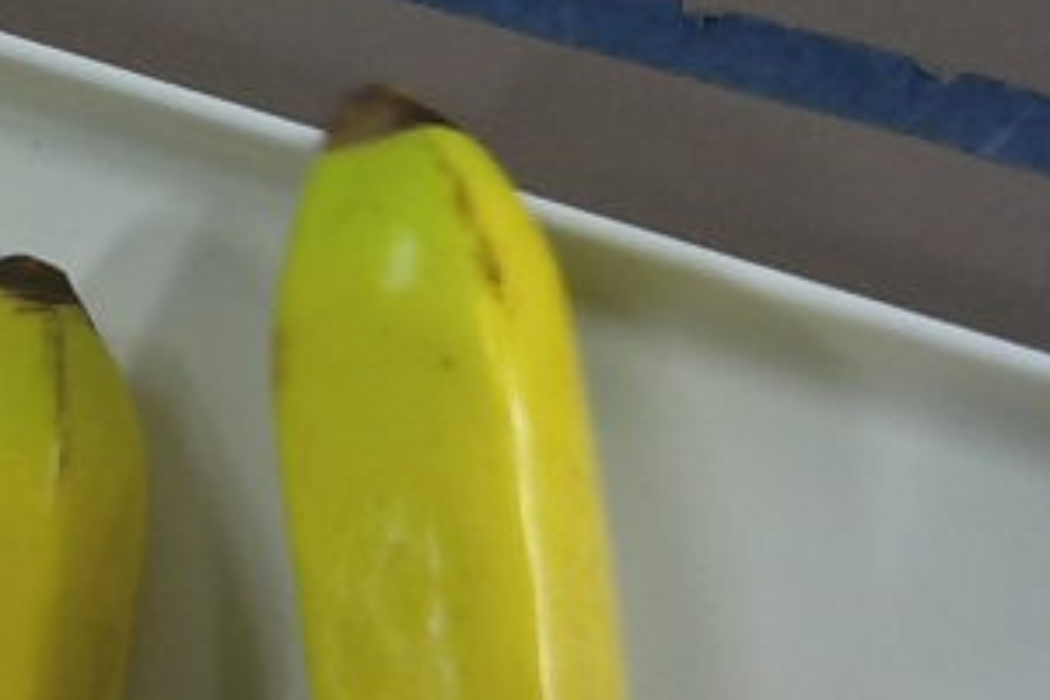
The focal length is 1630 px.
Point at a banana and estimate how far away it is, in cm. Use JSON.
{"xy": [435, 453], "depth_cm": 16.6}
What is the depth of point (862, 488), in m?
0.203
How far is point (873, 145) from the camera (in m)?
0.209
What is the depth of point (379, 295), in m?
0.170
